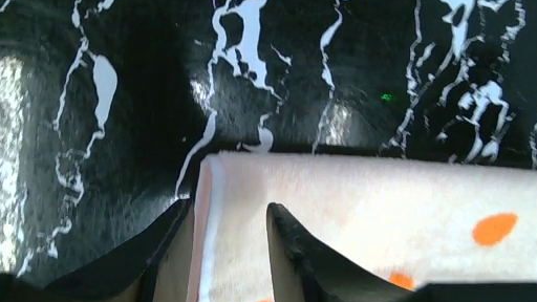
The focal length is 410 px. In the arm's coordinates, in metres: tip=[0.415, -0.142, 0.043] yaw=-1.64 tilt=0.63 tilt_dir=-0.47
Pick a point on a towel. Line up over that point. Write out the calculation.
Towel: pixel (416, 222)
Where the gripper would land: (218, 197)
Error right in the picture ≈ 0.103 m
Error up in the picture ≈ -0.026 m
Picture right, in the arm's axes = (cos(yaw), sin(yaw)) = (cos(-1.64), sin(-1.64)) = (-0.069, -0.998)
Picture up, in the arm's axes = (-sin(yaw), cos(yaw)) = (0.998, -0.069)
Move = error right × picture right + error up × picture up = 0.103 × (-0.069, -0.998) + (-0.026) × (0.998, -0.069) = (-0.033, -0.101) m
Goal = tip + move = (0.415, -0.142) + (-0.033, -0.101) = (0.382, -0.243) m
Length of the move = √((-0.033)² + (-0.101)²) = 0.106 m
Already lined up (within 0.02 m)? 0.106 ≥ 0.02, so no
